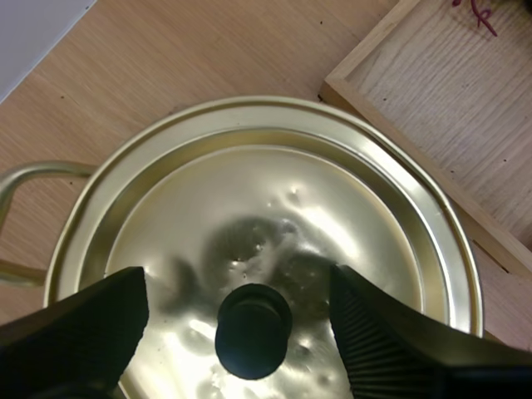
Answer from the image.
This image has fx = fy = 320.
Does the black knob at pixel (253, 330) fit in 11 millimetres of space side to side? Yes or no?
no

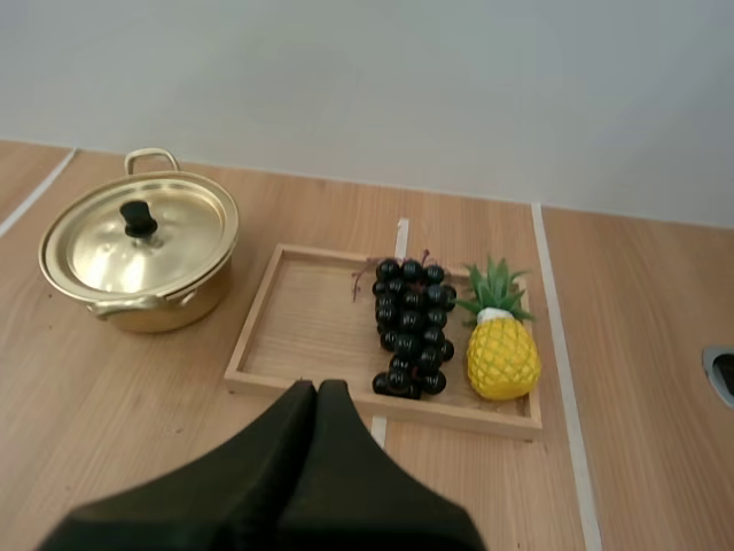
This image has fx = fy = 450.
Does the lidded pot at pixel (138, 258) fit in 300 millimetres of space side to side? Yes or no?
yes

